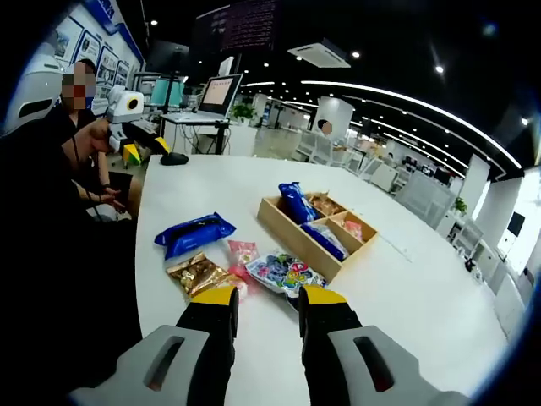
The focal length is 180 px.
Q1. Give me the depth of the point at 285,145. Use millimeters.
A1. around 4528 millimeters

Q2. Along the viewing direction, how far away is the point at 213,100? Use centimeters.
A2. around 79.3 centimeters

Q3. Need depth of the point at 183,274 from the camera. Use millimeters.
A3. around 196 millimeters

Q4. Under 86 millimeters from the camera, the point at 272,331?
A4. no

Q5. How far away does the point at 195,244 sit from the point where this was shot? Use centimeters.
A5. around 23.0 centimeters

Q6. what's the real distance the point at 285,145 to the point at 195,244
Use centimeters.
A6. around 463.0 centimeters

